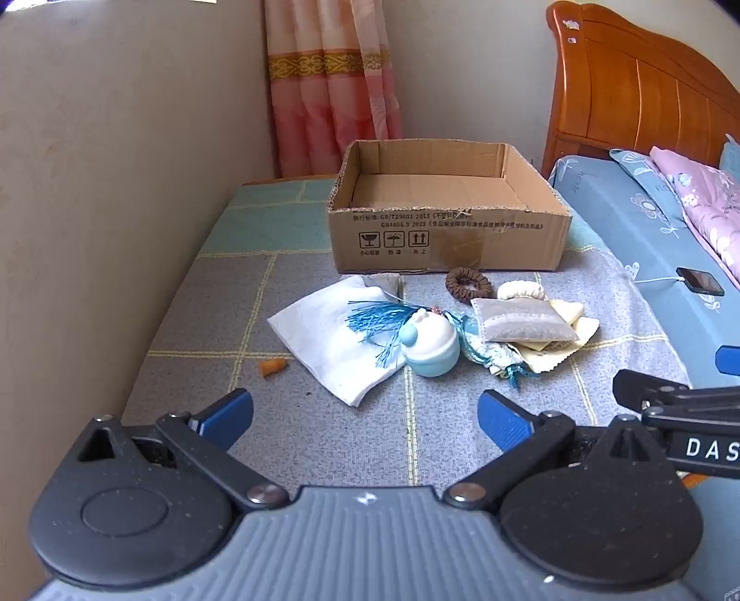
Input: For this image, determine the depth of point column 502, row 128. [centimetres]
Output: Approximately 112.9 cm.
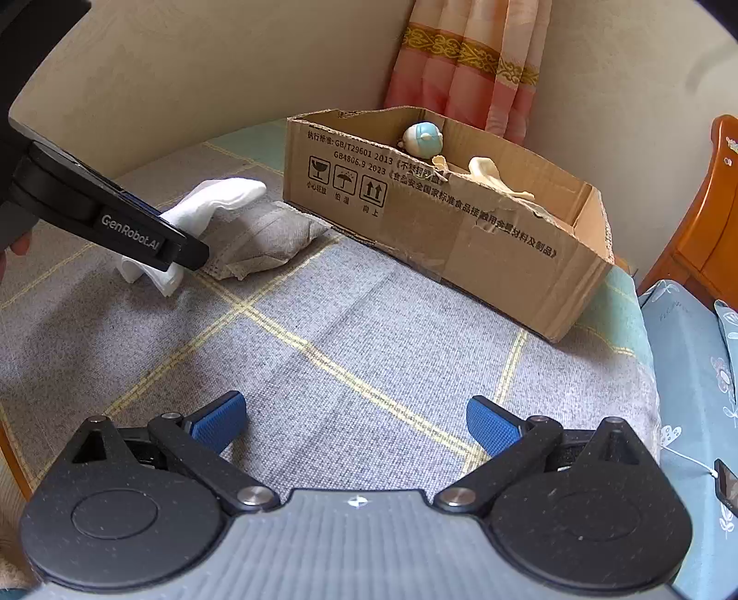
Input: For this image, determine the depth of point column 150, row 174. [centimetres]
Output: Approximately 29.7 cm.
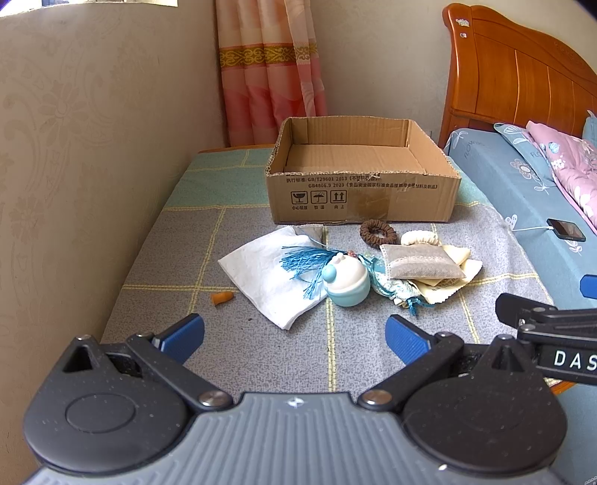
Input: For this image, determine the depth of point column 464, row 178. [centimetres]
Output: Approximately 45.5 cm.
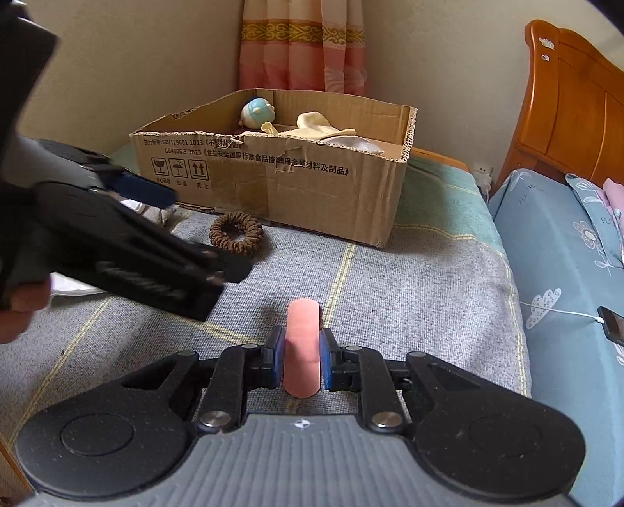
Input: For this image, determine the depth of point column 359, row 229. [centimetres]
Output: Approximately 21.6 cm.
